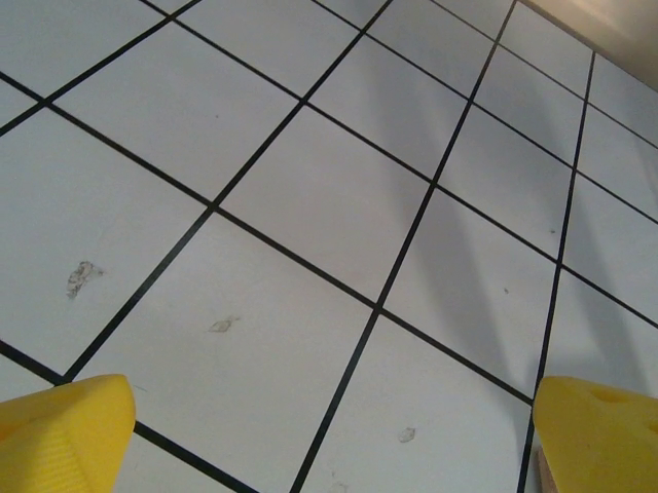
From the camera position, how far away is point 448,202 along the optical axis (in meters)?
0.26

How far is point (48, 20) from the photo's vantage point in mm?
227

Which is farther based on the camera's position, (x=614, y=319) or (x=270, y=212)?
(x=614, y=319)

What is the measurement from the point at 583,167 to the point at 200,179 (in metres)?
0.30

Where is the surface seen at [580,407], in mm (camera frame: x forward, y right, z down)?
(79, 49, 31)

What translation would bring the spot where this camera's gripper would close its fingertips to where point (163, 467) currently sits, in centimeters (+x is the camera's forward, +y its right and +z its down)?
(5.9, -6.3, 4.9)

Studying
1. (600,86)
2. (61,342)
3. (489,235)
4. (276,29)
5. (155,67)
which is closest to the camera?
(61,342)

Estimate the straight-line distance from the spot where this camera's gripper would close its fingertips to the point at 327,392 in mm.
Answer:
96

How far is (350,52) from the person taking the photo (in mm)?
297

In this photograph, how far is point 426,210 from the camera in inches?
9.93

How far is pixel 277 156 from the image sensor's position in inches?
9.23

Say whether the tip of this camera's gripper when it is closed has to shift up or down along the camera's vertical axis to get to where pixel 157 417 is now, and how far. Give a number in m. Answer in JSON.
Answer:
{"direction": "down", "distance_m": 0.033}

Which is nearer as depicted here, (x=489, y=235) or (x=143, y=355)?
(x=143, y=355)

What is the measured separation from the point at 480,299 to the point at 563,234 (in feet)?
0.32

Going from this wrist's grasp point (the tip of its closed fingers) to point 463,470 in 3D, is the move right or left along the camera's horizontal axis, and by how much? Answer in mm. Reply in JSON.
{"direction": "right", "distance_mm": 62}

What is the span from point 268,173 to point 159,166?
0.06 m

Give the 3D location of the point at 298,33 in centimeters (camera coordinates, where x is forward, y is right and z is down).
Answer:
(28.8, -2.0, -15.4)

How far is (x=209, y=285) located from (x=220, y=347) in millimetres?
30

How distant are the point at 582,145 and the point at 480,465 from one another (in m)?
0.28

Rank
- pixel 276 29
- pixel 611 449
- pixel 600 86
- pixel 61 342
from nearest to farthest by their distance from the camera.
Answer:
pixel 611 449, pixel 61 342, pixel 276 29, pixel 600 86

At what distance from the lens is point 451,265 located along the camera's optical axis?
23.9 cm

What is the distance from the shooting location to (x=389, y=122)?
0.28m

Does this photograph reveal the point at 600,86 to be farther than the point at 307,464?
Yes

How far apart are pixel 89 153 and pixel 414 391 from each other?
0.20 m

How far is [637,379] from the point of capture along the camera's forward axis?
9.66 inches

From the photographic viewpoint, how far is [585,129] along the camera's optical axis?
0.35 m

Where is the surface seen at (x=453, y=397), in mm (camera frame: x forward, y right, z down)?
(202, 63, 75)
